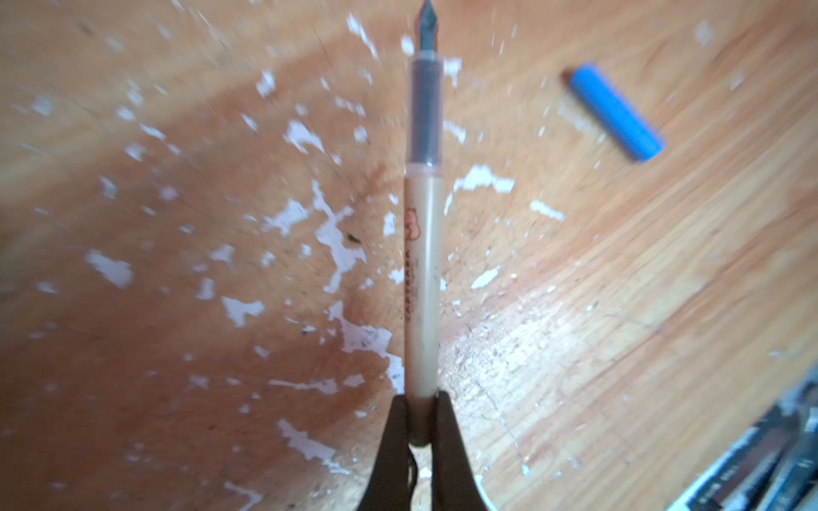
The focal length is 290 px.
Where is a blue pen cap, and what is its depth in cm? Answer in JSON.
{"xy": [616, 113], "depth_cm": 14.9}
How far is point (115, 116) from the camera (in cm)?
12.9
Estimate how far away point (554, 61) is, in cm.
15.8
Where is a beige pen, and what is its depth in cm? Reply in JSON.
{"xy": [424, 248], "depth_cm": 7.5}
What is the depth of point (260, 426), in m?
0.12
